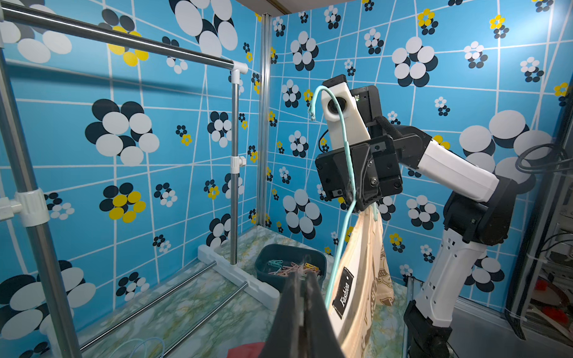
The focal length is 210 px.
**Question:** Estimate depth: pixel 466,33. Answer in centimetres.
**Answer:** 54.1 cm

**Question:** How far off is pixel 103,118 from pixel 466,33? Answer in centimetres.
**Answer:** 100.9 cm

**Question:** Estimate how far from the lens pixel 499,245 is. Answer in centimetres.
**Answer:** 60.6 cm

